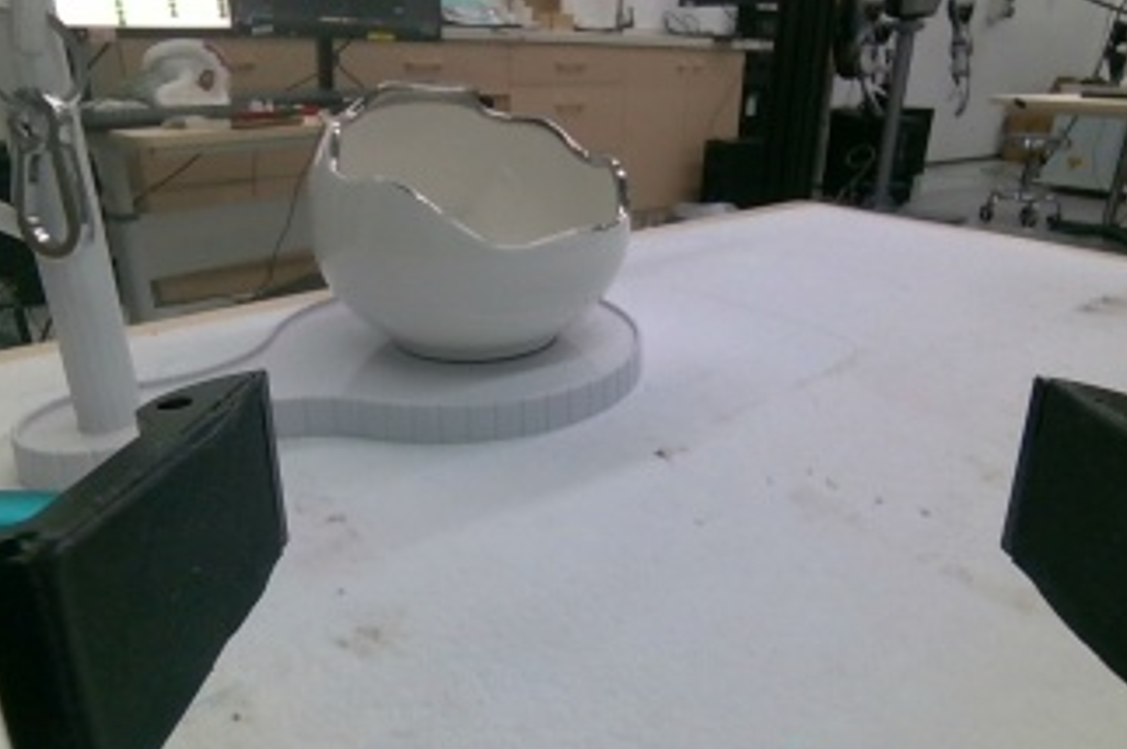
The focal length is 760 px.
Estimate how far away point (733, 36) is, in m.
3.510
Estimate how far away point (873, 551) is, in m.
0.225
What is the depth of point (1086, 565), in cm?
7.7
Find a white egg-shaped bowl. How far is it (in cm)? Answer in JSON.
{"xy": [446, 260], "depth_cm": 27.6}
